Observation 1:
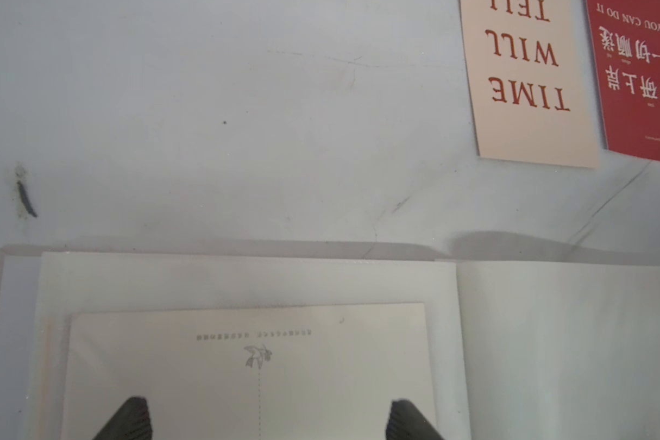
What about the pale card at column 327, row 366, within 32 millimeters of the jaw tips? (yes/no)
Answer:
no
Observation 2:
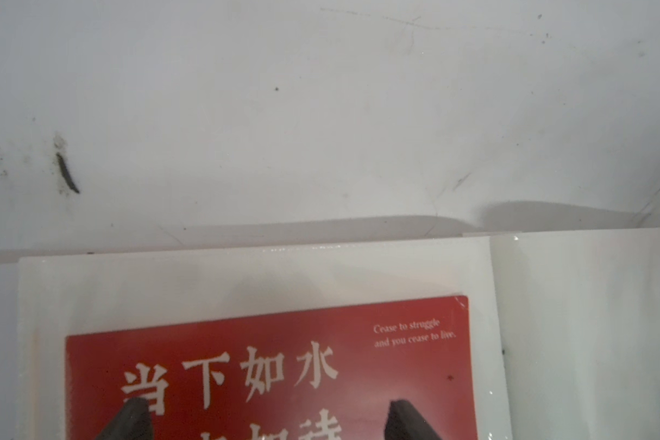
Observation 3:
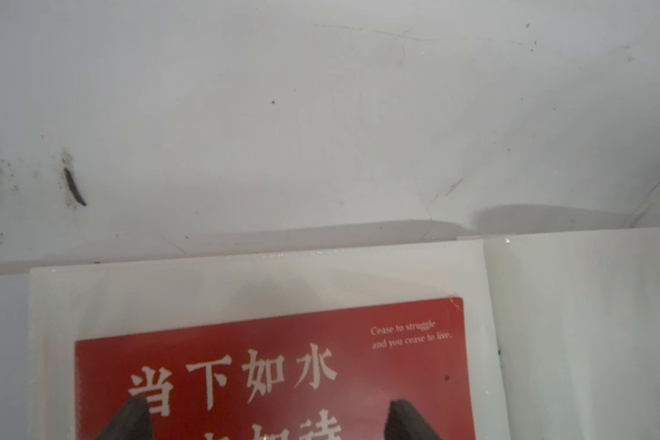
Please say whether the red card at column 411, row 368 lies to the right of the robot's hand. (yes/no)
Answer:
yes
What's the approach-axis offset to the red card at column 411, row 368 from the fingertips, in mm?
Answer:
I'd say 37 millimeters.
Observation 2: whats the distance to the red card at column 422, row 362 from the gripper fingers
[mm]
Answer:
My estimate: 68 millimeters.
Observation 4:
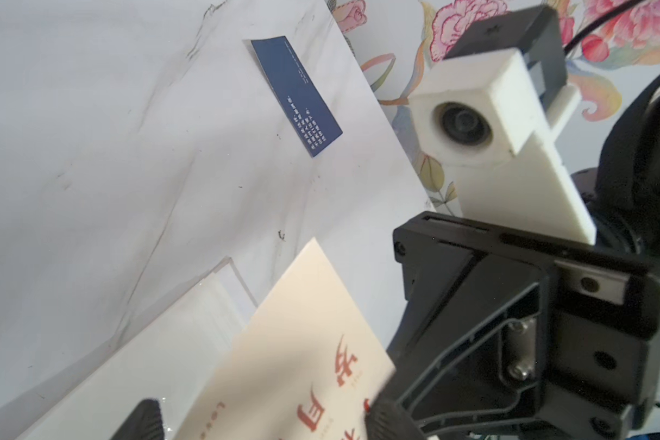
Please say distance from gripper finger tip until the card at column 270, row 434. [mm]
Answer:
Around 3 millimeters to the card at column 270, row 434.
